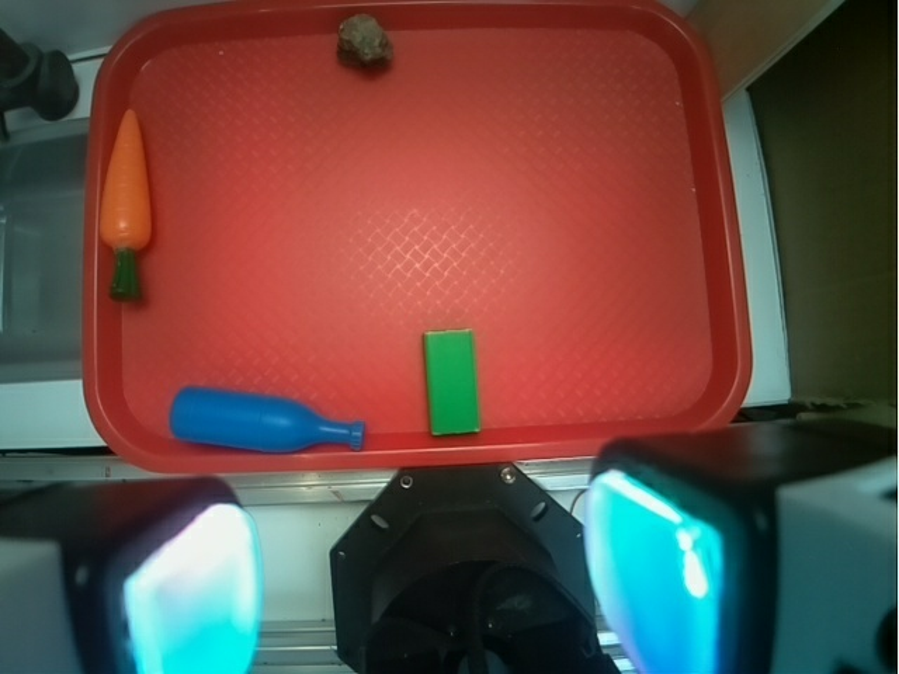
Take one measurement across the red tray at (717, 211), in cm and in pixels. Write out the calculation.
Actual span ≈ 42.3 cm
Opposite edges: (85, 242), (736, 220)
Span in pixels = √((736 − 85)² + (242 − 220)²) = 651 px
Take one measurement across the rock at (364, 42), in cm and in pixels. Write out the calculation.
Actual span ≈ 3.3 cm
Opposite edges: (337, 42), (389, 42)
Span in pixels = 389 − 337 = 52 px
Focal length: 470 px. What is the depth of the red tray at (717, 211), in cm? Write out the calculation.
Distance from the camera = focal length × actual span ÷ span in pixels = 470 × 42.3 ÷ 651 = 30.5 cm
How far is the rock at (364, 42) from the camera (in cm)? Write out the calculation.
Distance from the camera = focal length × actual span ÷ span in pixels = 470 × 3.3 ÷ 52 = 29.8 cm
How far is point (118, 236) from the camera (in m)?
0.276
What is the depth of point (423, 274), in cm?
29.8
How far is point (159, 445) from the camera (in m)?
0.279
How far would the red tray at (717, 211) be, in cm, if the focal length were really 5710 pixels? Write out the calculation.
Distance from the camera = focal length × actual span ÷ span in pixels = 5710 × 42.3 ÷ 651 = 371.0 cm
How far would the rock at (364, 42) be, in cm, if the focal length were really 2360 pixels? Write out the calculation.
Distance from the camera = focal length × actual span ÷ span in pixels = 2360 × 3.3 ÷ 52 = 149.8 cm
